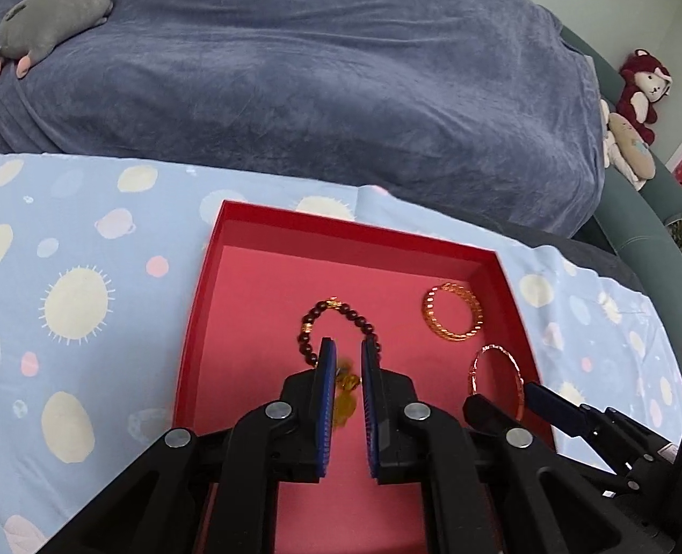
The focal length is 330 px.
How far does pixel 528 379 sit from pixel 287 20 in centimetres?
104.6

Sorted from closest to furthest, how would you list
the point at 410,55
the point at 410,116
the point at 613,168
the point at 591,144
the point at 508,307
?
the point at 508,307 < the point at 410,116 < the point at 410,55 < the point at 591,144 < the point at 613,168

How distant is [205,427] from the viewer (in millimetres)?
178

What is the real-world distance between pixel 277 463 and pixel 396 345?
197 mm

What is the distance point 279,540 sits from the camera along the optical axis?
0.489 ft

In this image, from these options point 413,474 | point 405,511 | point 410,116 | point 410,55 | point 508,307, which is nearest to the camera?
point 413,474

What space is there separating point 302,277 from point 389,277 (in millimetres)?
78

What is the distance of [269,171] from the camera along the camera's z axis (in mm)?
736

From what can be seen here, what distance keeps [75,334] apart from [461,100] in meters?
1.007

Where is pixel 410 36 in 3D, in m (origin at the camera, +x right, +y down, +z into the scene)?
(0.215, -0.756, 0.823)

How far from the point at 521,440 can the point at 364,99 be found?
29.55 inches

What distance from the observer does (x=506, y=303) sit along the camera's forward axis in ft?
0.855

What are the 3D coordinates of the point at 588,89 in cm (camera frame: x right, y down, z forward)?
(101.6, -75.6, 90.3)

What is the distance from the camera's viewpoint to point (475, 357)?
0.266 m

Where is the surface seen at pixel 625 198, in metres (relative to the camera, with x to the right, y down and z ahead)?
(1.168, -0.303, 0.950)

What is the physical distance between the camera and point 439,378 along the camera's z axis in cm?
24.7

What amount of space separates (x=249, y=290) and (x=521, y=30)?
4.801 ft

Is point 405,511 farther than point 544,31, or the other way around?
point 544,31

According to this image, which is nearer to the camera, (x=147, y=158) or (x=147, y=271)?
(x=147, y=271)

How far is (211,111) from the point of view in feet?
1.977

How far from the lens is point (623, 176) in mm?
1160

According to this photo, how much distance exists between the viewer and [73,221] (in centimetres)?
22.7

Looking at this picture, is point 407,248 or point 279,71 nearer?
point 407,248
